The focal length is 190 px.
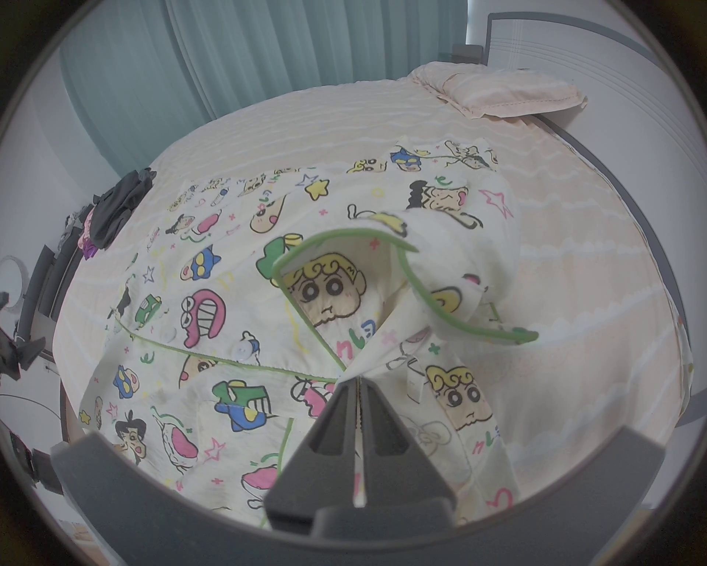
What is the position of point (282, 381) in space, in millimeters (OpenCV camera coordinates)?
(-45, 62, 108)

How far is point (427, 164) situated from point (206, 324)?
11.03 inches

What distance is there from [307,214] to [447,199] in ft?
0.430

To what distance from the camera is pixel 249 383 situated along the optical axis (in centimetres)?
10.8

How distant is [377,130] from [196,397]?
42.4 centimetres

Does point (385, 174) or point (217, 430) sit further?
point (385, 174)

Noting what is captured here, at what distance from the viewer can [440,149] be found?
21.1 centimetres

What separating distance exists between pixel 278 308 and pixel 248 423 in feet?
0.273

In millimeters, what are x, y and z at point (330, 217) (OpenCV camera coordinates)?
(-20, -58, 162)

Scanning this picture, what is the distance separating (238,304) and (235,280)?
22 mm

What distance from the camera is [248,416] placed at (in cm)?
10.1

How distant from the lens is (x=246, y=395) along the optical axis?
10.5 cm

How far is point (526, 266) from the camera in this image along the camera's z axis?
0.131 metres

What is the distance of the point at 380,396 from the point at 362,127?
401mm

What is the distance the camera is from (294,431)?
0.093 meters

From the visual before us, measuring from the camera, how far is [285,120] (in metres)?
0.393

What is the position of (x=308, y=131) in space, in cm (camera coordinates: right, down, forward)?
(-8.9, -30.3, 31.2)

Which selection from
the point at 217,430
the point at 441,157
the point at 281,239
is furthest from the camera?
the point at 441,157

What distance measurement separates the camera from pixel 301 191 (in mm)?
179

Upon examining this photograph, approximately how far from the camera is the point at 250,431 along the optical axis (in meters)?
0.095

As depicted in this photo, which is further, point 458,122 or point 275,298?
point 458,122

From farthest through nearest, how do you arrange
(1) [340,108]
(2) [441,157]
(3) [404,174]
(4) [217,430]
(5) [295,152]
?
(1) [340,108], (5) [295,152], (2) [441,157], (3) [404,174], (4) [217,430]

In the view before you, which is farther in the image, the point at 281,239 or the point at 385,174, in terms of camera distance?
the point at 385,174
